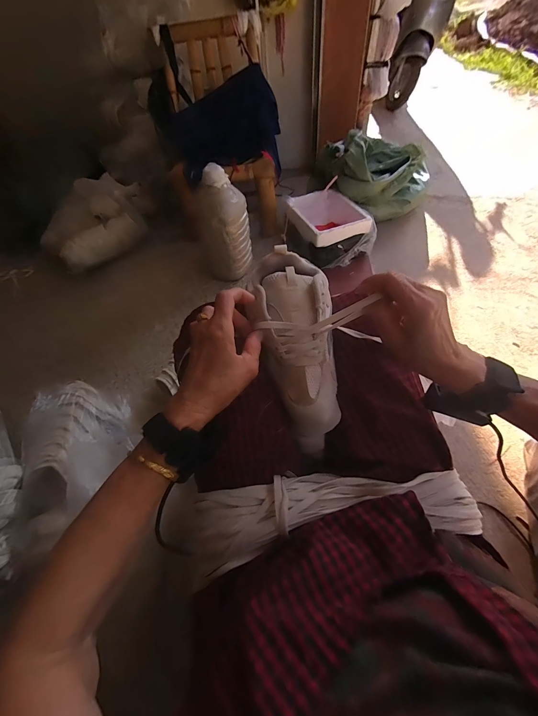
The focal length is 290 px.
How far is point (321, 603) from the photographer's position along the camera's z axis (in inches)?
9.33

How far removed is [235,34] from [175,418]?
1605 mm

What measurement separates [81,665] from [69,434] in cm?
64.7

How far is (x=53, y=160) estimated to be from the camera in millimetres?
1403

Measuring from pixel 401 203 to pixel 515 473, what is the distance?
121.4 cm

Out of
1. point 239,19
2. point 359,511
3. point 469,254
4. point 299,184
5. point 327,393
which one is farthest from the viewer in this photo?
point 299,184

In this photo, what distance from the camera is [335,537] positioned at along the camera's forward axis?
273 millimetres

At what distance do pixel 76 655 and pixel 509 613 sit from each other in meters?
0.29

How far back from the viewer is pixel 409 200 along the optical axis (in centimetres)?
137.0

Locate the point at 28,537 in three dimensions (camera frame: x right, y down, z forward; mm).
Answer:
(-525, 394, 632)

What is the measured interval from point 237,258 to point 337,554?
106.0cm

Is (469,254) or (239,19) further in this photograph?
(469,254)

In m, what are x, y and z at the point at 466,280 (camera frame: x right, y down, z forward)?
(0.846, -0.330, 1.234)

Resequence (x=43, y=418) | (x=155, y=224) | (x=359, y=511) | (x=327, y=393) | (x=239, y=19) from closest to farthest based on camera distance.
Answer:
(x=359, y=511)
(x=327, y=393)
(x=43, y=418)
(x=239, y=19)
(x=155, y=224)

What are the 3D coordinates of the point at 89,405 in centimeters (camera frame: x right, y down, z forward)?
(-50.2, 13.3, 80.7)

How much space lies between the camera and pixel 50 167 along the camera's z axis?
1.42m

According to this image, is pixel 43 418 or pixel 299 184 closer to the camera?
pixel 43 418

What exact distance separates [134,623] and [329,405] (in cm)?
59.1

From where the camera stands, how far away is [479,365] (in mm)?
306

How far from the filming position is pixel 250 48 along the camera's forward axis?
1172mm

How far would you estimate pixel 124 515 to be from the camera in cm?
23.4

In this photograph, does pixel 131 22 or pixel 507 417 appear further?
pixel 131 22

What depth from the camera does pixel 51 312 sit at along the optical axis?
123.7cm
